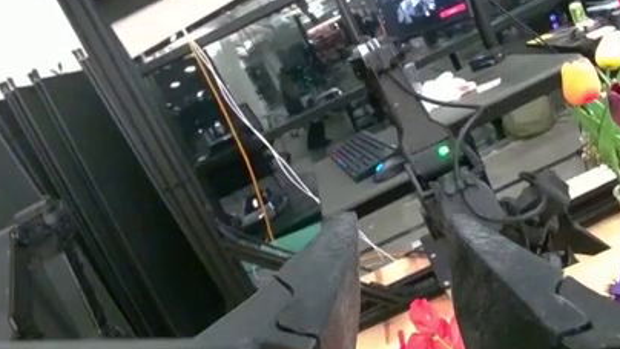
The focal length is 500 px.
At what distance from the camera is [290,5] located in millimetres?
3524

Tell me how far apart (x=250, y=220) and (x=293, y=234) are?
1.177 feet

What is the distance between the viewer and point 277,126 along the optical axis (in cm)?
373.3

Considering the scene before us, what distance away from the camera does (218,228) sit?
2.618 feet

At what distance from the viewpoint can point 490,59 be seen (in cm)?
158.4

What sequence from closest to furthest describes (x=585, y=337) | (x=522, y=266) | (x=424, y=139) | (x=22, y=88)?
(x=585, y=337), (x=522, y=266), (x=424, y=139), (x=22, y=88)

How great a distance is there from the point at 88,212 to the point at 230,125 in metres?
1.257

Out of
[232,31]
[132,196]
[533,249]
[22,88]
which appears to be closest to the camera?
[533,249]

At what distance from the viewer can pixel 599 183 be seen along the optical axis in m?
0.823

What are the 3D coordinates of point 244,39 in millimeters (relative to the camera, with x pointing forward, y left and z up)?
(3605, 462, 979)

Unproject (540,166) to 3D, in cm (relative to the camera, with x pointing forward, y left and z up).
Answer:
(296.3, -144.2, 4.7)

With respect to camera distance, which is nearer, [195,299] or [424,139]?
[424,139]

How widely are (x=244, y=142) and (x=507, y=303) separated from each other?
12.281 ft

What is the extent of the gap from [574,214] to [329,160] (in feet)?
3.489

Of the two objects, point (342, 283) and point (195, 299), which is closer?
point (342, 283)

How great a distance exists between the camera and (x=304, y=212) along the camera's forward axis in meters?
3.872

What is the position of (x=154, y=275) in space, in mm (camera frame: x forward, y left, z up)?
(2999, 886, -578)

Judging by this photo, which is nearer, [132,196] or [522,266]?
[522,266]

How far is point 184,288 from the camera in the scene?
315.0 centimetres

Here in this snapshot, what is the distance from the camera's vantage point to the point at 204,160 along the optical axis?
151.81 inches

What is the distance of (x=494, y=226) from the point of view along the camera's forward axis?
53.1 centimetres

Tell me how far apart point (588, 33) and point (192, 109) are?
2.700 meters

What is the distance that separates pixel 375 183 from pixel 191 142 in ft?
9.129
